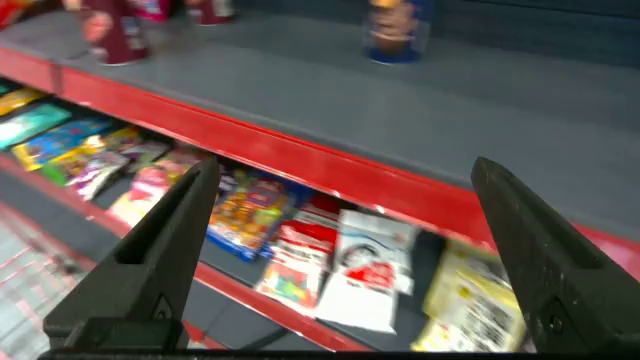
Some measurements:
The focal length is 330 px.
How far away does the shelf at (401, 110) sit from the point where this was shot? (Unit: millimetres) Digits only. 333
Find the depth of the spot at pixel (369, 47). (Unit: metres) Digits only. 0.413
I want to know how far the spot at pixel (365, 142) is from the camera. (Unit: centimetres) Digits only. 29.1
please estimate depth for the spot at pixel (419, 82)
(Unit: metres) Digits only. 0.376
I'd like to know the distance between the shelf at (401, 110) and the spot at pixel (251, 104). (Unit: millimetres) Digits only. 153
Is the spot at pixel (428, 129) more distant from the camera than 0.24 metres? Yes
